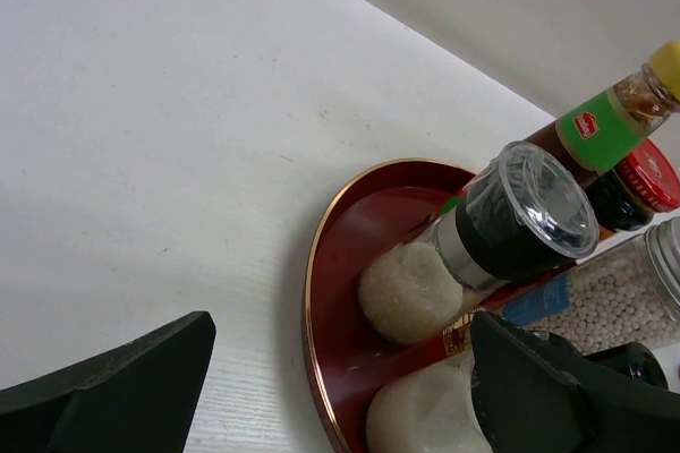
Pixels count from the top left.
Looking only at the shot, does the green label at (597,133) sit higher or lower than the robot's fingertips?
Higher.
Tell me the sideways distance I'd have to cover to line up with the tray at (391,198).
3.4 centimeters to the right.
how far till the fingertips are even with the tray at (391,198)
18.5 centimeters.
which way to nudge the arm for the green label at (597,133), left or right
Right.
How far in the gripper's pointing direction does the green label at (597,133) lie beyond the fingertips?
12.4 centimeters.
